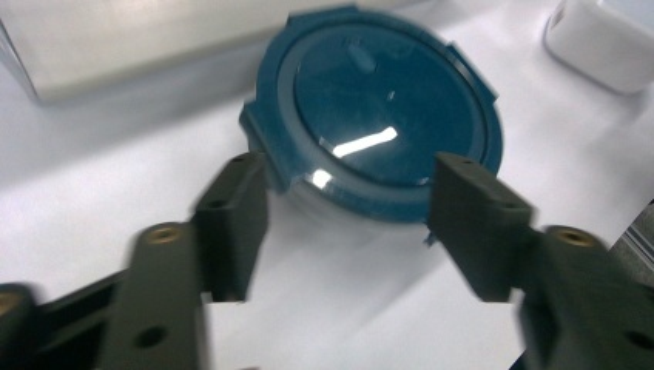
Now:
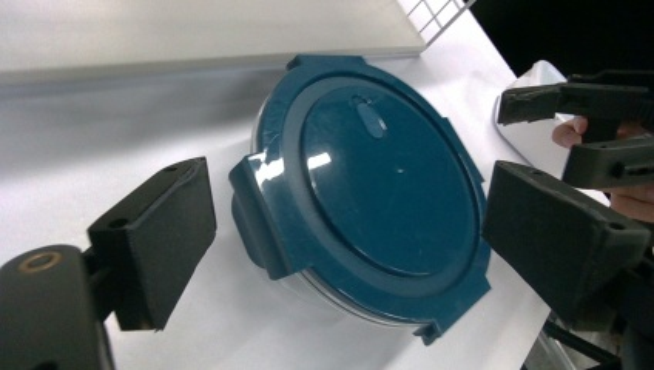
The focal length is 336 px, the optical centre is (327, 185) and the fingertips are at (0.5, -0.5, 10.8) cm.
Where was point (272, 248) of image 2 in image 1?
[273, 170]
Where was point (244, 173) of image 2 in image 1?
[246, 115]
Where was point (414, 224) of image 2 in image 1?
[407, 140]
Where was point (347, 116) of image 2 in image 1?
[338, 58]
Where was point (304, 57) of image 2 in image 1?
[297, 18]
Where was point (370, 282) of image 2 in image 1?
[360, 190]
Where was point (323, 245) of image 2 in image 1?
[312, 162]
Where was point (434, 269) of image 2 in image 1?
[429, 177]
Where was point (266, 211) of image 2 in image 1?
[264, 141]
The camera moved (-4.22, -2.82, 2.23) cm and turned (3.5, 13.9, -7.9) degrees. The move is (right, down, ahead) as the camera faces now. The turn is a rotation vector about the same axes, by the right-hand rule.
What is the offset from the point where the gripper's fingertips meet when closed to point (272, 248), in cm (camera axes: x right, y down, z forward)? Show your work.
Same point in image 1: (273, 170)
Lens distortion: small
Without the rotation = (273, 170) rotated by (-3.5, -13.9, 7.9) degrees = (186, 177)
Parallax in x = 186 − 272 = -86 px
Pixels from centre = 186 − 327 = -141 px
Depth = (focal length × move right − pixels from centre × move ahead) ÷ parallax = (336 × (-4.22) − (-141) × 2.23) ÷ (-86) = (-1417.92 − (-314.43)) ÷ (-86) = -1103.49 ÷ (-86) = 12.8 cm
Right of the camera = (x − centre x) × depth ÷ focal length = (272 − 327) × 12.8 ÷ 336 = -2.1 cm
Down from the camera = (y − centre y) × depth ÷ focal length = (248 − 185) × 12.8 ÷ 336 = 2.4 cm
From the fingertips = (right, down, depth) − fingertips = (-2.1, 2.4, 12.8) − (0.5, -0.5, 10.8) = (-2.6, 2.9, 2.0) cm
Between the fingers? no
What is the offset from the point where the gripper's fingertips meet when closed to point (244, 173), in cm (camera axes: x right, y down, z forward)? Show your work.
Same point in image 1: (246, 115)
Lens distortion: small
Without the rotation = (246, 115) rotated by (-3.5, -13.9, 7.9) degrees = (165, 114)
Parallax in x = 165 − 244 = -79 px
Pixels from centre = 165 − 327 = -162 px
Depth = (focal length × move right − pixels from centre × move ahead) ÷ parallax = (336 × (-4.22) − (-162) × 2.23) ÷ (-79) = (-1417.92 − (-361.26)) ÷ (-79) = -1056.66 ÷ (-79) = 13.4 cm
Right of the camera = (x − centre x) × depth ÷ focal length = (244 − 327) × 13.4 ÷ 336 = -3.3 cm
Down from the camera = (y − centre y) × depth ÷ focal length = (173 − 185) × 13.4 ÷ 336 = -0.5 cm
From the fingertips = (right, down, depth) − fingertips = (-3.3, -0.5, 13.4) − (0.5, -0.5, 10.8) = (-3.8, 0.0, 2.6) cm
Between the fingers? no
